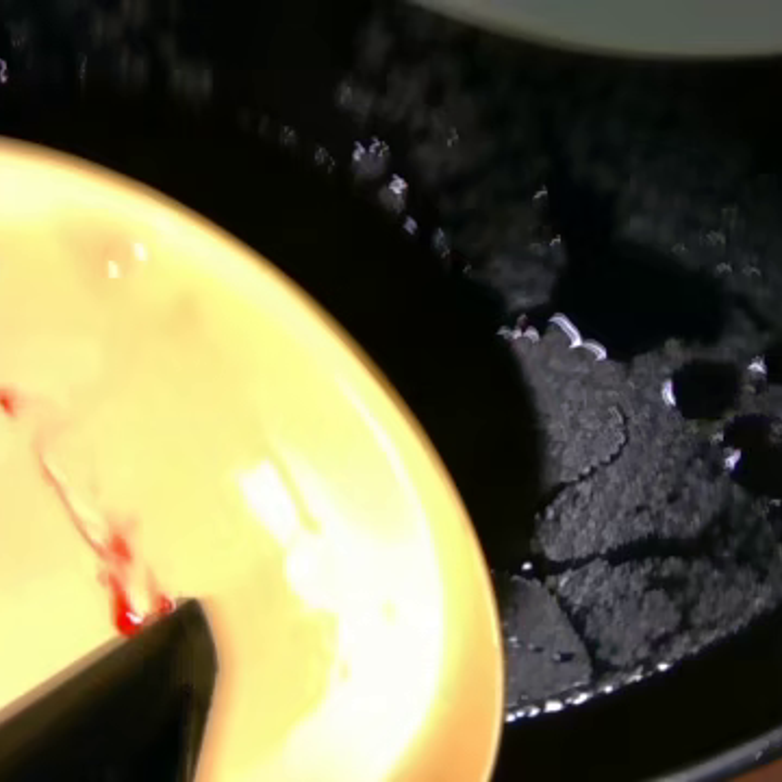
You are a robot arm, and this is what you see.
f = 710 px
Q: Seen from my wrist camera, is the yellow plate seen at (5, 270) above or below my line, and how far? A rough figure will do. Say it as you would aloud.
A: up: four centimetres
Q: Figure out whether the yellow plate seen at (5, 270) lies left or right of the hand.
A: left
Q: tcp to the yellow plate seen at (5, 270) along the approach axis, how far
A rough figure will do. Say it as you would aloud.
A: five centimetres
